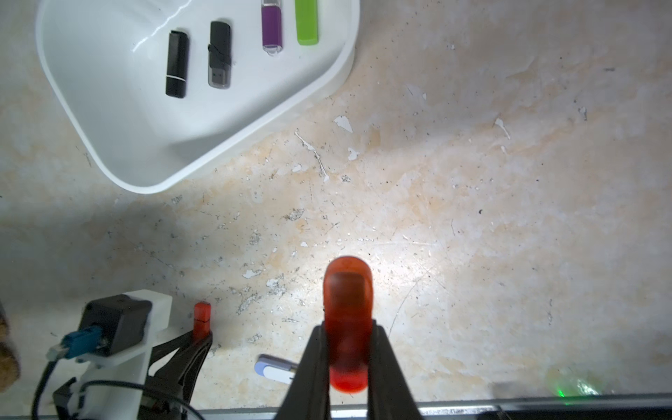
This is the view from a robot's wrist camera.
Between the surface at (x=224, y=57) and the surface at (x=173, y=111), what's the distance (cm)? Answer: 7.9
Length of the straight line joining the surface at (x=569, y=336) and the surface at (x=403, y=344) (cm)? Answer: 16.1
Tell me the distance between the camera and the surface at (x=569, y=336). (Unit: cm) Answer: 23.2
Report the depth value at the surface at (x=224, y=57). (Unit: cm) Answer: 22.3
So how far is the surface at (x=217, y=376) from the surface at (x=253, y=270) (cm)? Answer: 15.0
